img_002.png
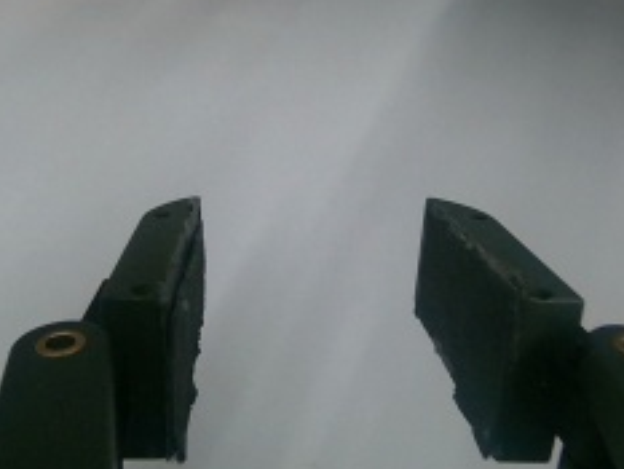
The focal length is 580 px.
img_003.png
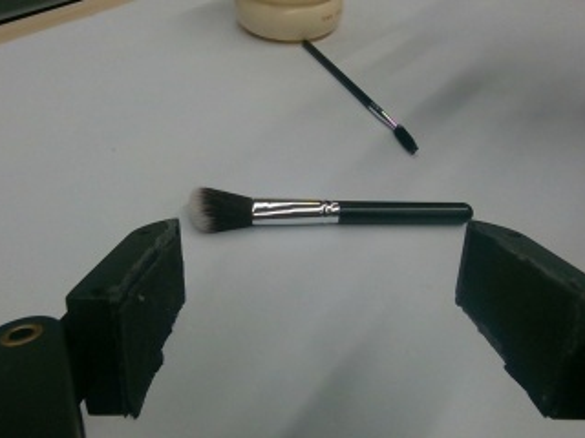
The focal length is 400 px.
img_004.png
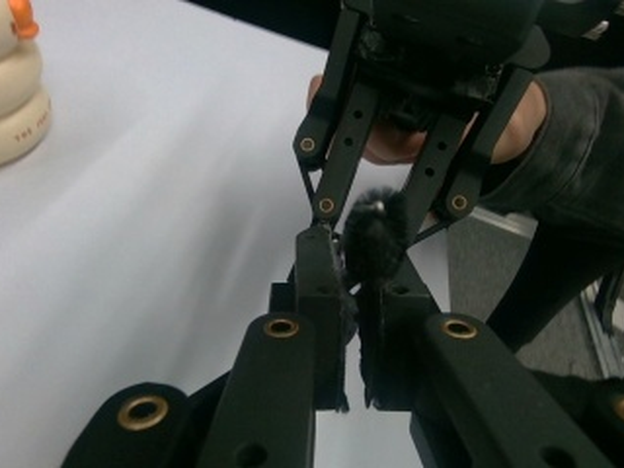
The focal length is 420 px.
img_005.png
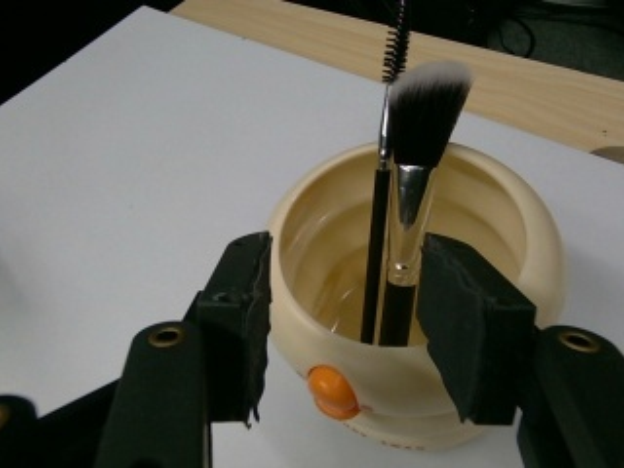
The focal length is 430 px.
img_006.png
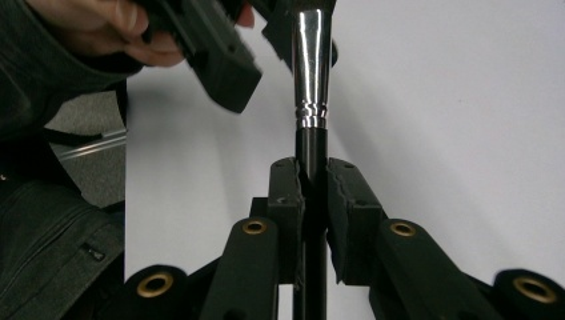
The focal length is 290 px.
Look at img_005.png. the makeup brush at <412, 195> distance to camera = 0.151 meters.
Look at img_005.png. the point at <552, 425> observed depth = 0.063 meters.
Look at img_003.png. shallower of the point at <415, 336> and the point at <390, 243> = The point at <415, 336>.
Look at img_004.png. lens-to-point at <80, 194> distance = 0.265 meters.
